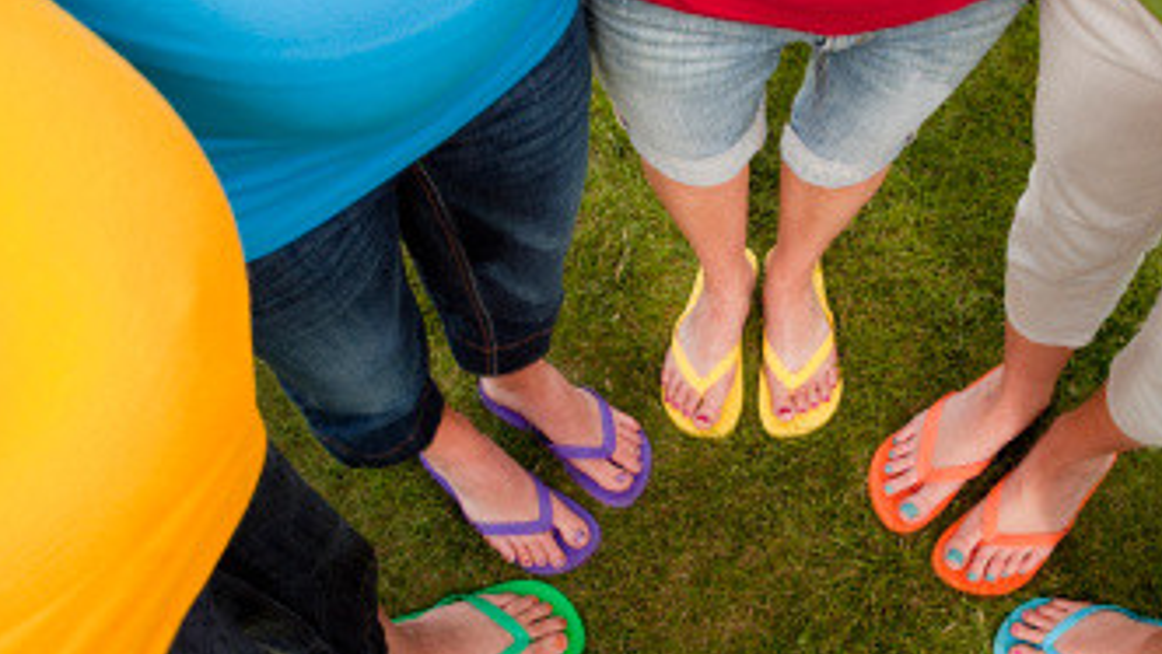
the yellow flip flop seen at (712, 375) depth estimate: 1.7 m
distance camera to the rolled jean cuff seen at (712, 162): 1.3 m
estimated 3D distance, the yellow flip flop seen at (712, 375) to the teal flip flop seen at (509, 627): 0.4 m
